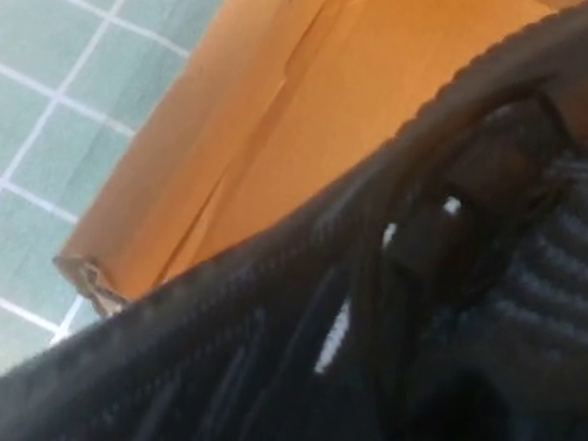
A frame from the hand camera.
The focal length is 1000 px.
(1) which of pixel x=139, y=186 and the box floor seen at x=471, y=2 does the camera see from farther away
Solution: the box floor seen at x=471, y=2
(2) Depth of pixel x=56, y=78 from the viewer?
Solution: 40.5 cm
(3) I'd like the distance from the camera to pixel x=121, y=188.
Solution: 26.2 cm
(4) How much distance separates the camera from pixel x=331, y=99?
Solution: 40.5 cm
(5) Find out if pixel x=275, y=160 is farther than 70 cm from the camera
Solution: nope
